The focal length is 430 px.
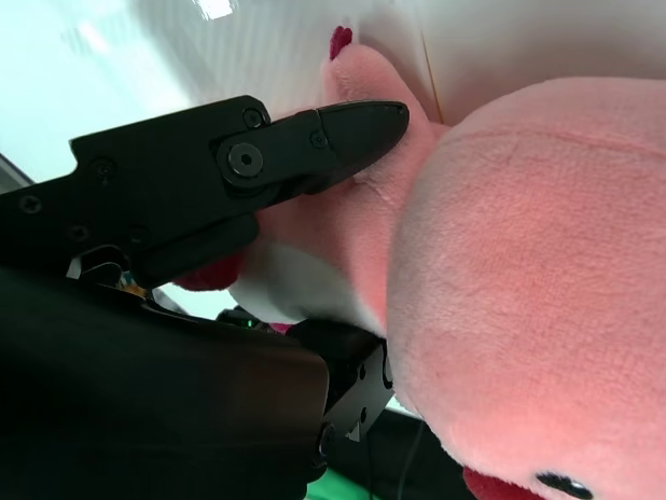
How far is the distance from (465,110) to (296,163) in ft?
0.26

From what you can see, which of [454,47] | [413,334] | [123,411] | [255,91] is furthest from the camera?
[255,91]

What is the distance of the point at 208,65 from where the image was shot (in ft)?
0.58

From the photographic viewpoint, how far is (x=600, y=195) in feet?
0.24

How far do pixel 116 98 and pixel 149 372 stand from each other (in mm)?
207

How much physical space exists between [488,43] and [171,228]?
0.10m

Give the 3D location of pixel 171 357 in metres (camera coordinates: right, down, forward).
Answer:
(-0.024, 0.016, 0.064)

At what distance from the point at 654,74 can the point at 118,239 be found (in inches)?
5.29

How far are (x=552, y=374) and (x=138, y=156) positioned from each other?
0.08 metres

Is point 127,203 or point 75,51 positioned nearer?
point 127,203

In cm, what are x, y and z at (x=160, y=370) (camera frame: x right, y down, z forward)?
(-2.6, 1.8, 6.3)

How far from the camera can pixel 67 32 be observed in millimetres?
198

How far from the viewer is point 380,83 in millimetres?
121

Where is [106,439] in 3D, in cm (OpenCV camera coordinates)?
(-3.2, 2.7, 6.0)

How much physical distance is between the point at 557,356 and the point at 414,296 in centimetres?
3.0

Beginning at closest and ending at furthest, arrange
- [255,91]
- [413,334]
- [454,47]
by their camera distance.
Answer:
[413,334]
[454,47]
[255,91]

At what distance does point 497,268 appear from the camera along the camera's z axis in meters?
0.08

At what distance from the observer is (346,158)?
3.72 inches

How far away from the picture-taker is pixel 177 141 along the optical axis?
0.258 ft

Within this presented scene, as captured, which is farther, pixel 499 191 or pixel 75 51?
pixel 75 51

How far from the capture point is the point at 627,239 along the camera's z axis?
7.1 centimetres

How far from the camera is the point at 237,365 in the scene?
0.07 m

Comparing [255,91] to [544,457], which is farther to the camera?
[255,91]
